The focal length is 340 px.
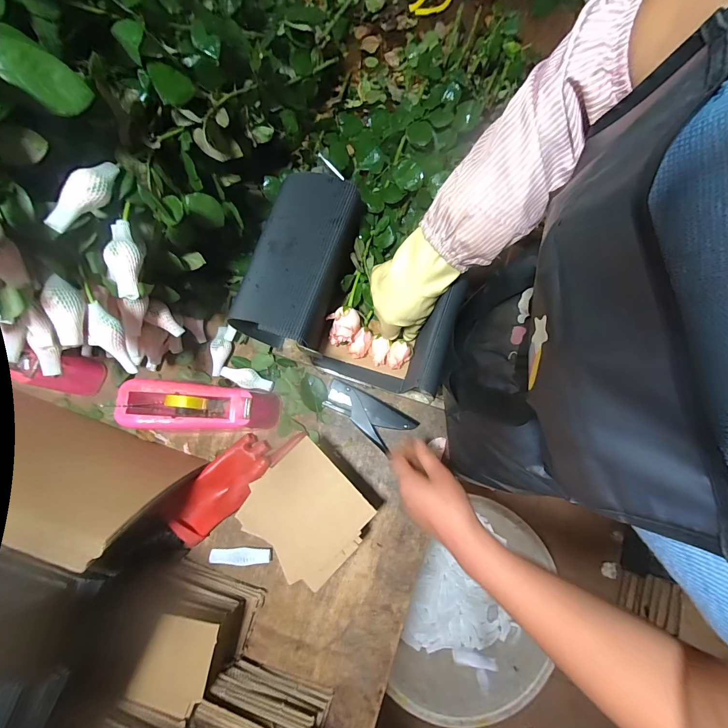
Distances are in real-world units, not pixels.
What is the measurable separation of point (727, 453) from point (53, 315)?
0.50m

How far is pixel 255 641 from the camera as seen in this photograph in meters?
0.51

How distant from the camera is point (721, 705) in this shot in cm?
23.2

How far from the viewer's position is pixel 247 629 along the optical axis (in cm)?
50.1

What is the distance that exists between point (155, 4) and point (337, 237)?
12.10 inches

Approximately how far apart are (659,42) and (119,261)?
17.91 inches

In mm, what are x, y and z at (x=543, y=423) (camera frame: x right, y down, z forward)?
(120, 40, 229)

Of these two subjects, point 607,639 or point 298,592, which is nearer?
point 607,639

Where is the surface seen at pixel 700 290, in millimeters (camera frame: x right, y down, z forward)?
(157, -34, 160)

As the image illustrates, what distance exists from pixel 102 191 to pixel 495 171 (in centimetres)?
37.6

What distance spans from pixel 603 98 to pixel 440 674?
1.30 meters

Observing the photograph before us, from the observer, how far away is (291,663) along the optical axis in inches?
19.84

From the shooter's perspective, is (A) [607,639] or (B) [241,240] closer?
(A) [607,639]

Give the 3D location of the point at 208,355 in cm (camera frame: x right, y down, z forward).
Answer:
(-26.3, -1.5, 57.8)

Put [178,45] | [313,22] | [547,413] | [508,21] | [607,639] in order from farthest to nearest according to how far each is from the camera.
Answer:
[508,21]
[313,22]
[178,45]
[607,639]
[547,413]

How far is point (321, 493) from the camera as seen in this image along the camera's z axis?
46.2 cm

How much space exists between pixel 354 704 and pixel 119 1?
0.88 metres

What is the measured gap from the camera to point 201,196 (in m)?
0.41

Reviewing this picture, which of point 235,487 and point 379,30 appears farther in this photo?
point 379,30

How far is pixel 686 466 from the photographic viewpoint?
0.514 ft

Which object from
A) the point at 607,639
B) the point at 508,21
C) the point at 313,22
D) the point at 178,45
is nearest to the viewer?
the point at 607,639

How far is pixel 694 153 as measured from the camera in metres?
0.16

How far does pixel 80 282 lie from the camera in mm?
352
